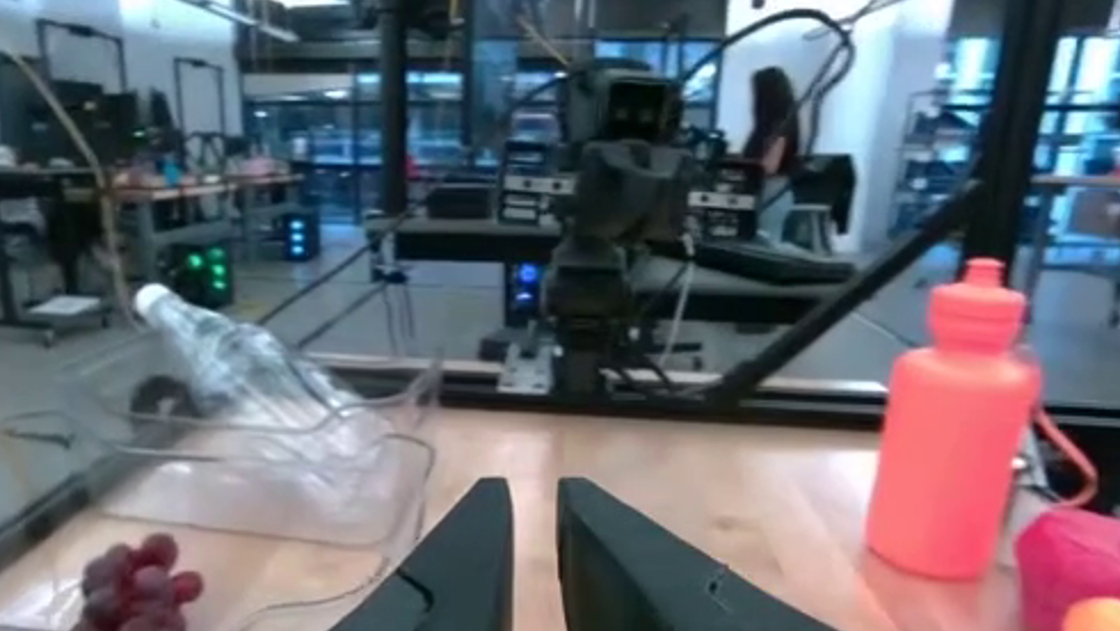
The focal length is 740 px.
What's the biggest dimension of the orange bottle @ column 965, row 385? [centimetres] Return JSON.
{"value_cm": 20.0}

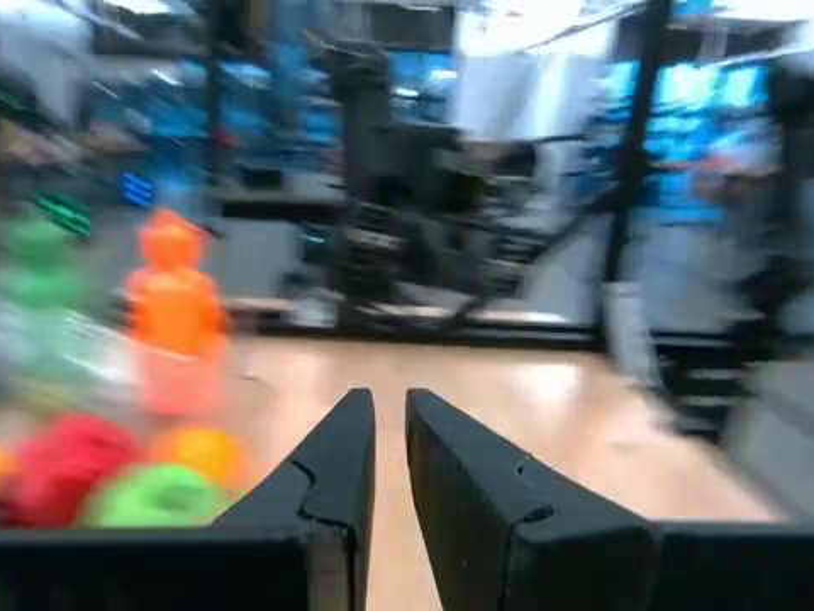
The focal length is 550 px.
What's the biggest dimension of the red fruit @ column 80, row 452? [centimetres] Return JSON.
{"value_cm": 7.9}

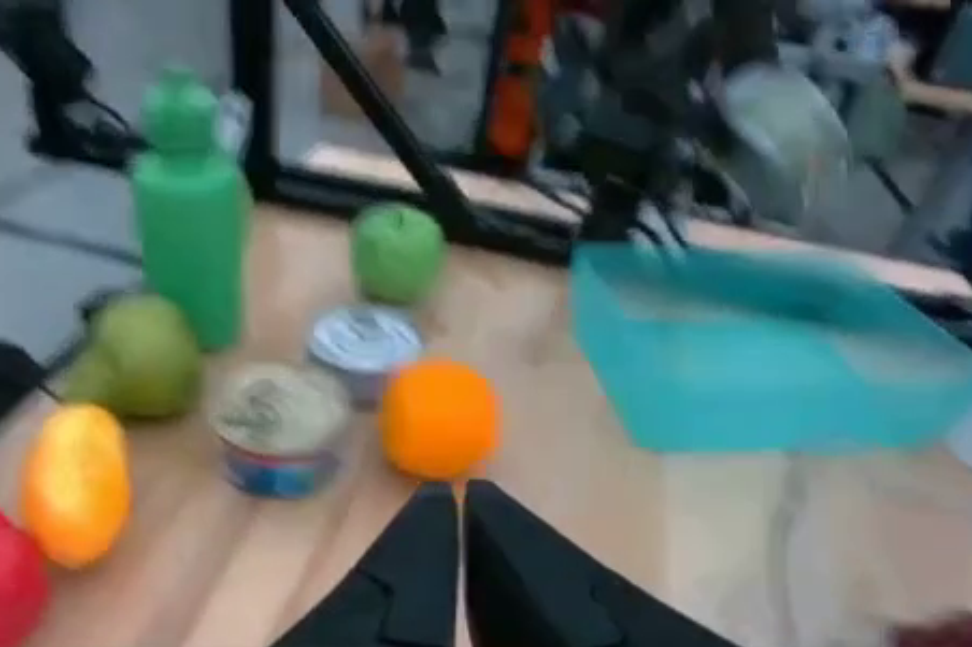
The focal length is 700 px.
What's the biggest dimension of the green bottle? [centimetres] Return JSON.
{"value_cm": 19.0}

